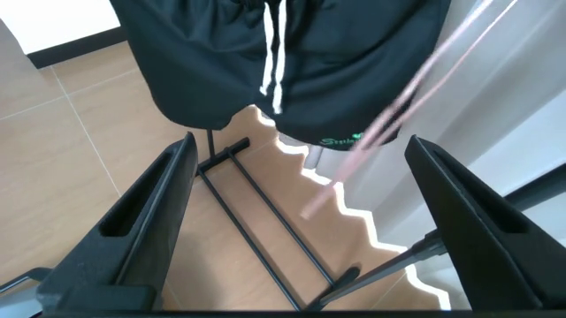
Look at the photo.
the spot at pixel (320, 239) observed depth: 123.6 cm
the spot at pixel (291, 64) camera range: 41.9 cm
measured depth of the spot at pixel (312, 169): 136.2 cm
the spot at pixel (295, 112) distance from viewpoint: 50.0 cm
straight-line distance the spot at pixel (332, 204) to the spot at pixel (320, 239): 18.0 cm
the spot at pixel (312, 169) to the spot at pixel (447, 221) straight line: 125.5 cm
